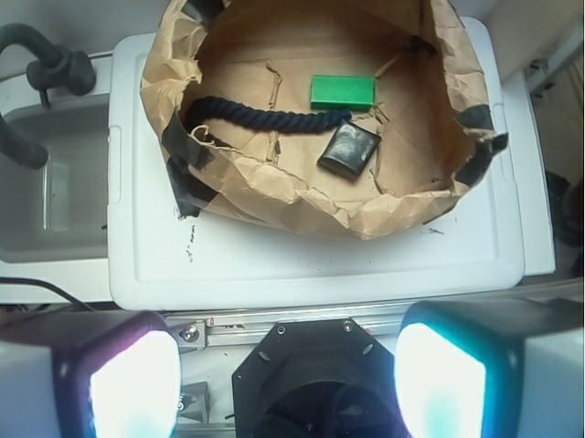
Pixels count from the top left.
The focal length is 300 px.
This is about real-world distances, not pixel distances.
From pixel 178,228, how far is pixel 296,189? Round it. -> 6 inches
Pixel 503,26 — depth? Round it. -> 11 inches
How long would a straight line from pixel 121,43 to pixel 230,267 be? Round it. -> 11 inches
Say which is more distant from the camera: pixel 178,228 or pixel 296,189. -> Pixel 178,228
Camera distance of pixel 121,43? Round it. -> 13 inches
